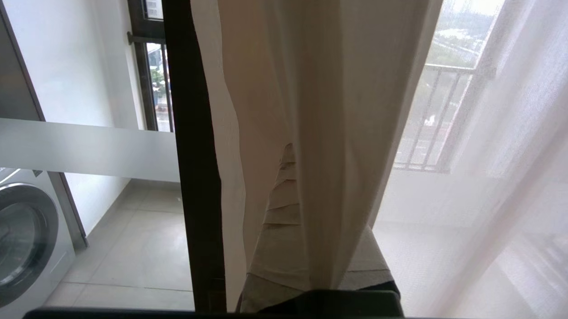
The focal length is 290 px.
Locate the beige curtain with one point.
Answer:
(318, 85)

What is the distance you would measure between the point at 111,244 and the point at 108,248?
0.99 inches

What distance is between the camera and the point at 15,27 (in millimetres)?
1142

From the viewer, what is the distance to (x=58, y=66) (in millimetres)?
1365

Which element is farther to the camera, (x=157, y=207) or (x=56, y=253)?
(x=157, y=207)

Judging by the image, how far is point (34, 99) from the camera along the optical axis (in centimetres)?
125.1

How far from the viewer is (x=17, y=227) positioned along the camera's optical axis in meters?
1.18

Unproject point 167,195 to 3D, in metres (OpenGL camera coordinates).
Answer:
(-0.816, -0.258, -2.052)

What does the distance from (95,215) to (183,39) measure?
180.3 centimetres

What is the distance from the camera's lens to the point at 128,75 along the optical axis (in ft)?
5.77

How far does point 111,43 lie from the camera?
1670mm

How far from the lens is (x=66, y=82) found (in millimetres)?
1425

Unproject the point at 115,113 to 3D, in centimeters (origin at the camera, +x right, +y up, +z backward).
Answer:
(-105.5, 29.1, -184.0)

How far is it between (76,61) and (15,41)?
324mm

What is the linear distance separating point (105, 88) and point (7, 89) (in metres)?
0.57

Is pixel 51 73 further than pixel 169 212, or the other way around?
pixel 169 212

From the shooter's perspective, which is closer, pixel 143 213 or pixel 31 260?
pixel 31 260

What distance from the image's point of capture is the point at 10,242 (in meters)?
1.16
